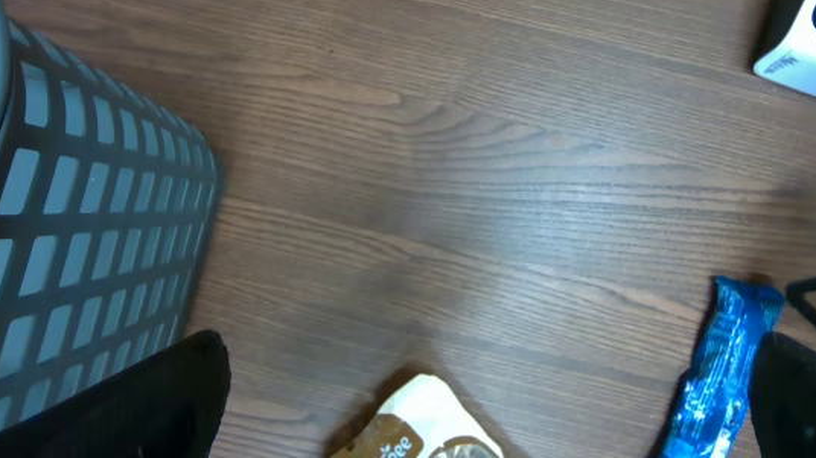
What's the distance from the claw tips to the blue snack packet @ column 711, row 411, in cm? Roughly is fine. ~42 cm
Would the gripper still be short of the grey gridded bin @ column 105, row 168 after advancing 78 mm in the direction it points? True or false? true
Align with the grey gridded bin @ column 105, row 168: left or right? left
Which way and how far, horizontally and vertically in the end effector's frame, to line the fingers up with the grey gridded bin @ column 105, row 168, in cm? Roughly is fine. 19 cm to the left, then 3 cm down
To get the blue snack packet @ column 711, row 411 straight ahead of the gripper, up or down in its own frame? down
